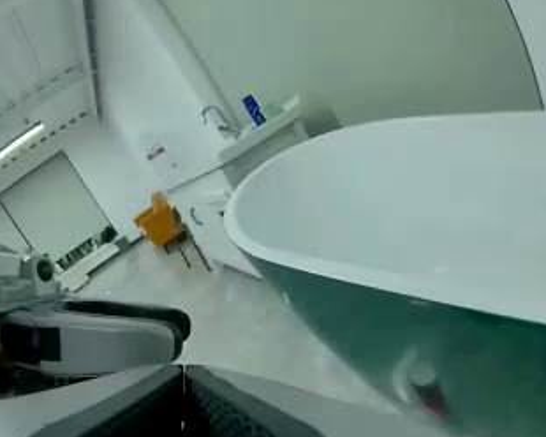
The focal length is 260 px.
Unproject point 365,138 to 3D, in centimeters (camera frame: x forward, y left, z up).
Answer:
(88.8, -30.6, 25.8)

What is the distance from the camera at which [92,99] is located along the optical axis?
11.858 ft

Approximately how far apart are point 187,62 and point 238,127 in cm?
54.9

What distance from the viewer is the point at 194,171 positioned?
1089mm

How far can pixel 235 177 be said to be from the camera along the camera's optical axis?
0.978m

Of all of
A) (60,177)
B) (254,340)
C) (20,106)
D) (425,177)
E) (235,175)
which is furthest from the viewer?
(60,177)

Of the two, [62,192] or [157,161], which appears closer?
[157,161]

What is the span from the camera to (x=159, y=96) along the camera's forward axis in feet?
6.580

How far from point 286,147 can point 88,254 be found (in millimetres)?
5203

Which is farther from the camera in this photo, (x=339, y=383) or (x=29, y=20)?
(x=29, y=20)

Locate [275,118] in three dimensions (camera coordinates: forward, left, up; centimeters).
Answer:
(105.6, -2.2, 39.2)

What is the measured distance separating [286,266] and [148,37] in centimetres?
193.8

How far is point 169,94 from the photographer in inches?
73.36

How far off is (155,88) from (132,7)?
0.682 metres

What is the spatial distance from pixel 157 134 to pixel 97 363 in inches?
106.84

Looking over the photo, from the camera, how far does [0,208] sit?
3524mm

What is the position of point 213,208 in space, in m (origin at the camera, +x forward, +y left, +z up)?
(1.213, 0.268, 0.047)

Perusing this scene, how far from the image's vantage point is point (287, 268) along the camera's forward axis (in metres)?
0.428

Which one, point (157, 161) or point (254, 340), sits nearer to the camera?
point (254, 340)

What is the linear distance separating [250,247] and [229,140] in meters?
1.222

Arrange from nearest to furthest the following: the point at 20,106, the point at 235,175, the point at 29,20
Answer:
1. the point at 235,175
2. the point at 29,20
3. the point at 20,106

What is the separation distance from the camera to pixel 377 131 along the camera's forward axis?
867 millimetres

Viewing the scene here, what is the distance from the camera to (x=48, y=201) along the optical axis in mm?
4088
